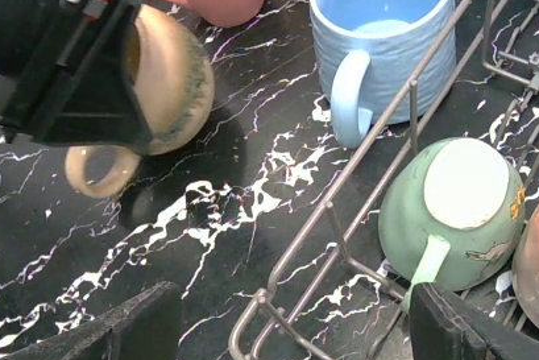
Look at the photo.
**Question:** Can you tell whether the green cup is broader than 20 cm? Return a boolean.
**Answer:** False

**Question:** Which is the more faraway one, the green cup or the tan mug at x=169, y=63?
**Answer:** The tan mug.

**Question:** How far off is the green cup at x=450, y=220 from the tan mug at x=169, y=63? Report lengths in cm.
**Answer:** Roughly 20.2 cm.

